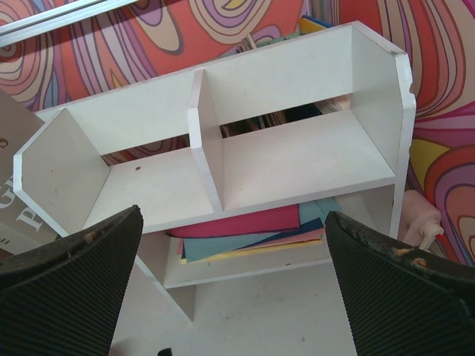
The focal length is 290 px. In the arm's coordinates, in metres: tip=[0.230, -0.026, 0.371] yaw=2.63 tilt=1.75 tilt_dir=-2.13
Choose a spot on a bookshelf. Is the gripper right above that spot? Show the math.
Bookshelf: at (345, 155)
Going straight down, the gripper lands: below the picture
Gap right in the picture ~ 0.098 m
Gap up in the picture ~ 0.178 m
Picture right, in the arm's axes = (cos(yaw), sin(yaw)) = (cos(2.63), sin(2.63)) = (-0.872, 0.490)
Picture up, in the arm's axes = (-sin(yaw), cos(yaw)) = (-0.490, -0.872)
Move = gap right * picture right + gap up * picture up = 0.098 * (-0.872, 0.490) + 0.178 * (-0.490, -0.872) = (-0.173, -0.107) m
New position = tip + move = (0.230, -0.026) + (-0.173, -0.107) = (0.057, -0.133) m
Length of the move = sqrt((-0.173)**2 + (-0.107)**2) = 0.203 m
Lined up (within 0.02 m)? 0.203 >= 0.02, so no
